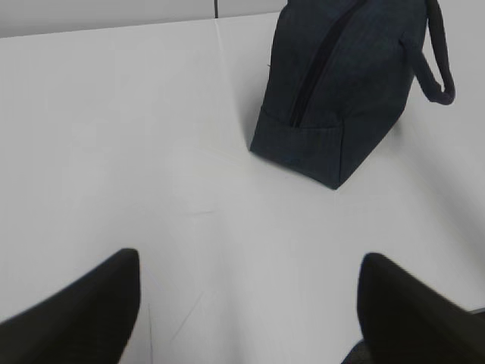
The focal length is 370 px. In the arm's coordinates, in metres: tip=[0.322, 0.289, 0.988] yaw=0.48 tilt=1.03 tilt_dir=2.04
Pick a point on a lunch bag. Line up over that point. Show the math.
Lunch bag: at (341, 84)
Where the gripper would land: below the picture
Offset right in the picture ~ 0.090 m
Offset up in the picture ~ 0.233 m
Picture right, in the arm's axes = (cos(yaw), sin(yaw)) = (cos(0.48), sin(0.48)) = (0.887, 0.462)
Picture up, in the arm's axes = (-sin(yaw), cos(yaw)) = (-0.462, 0.887)
Move = offset right * picture right + offset up * picture up = 0.090 * (0.887, 0.462) + 0.233 * (-0.462, 0.887) = (-0.028, 0.248) m
Target = tip + move = (0.322, 0.289) + (-0.028, 0.248) = (0.294, 0.537) m
Distance to move = sqrt((-0.028)**2 + 0.248**2) = 0.250 m
Lined up before the move (within 0.02 m)? 0.250 >= 0.02, so no
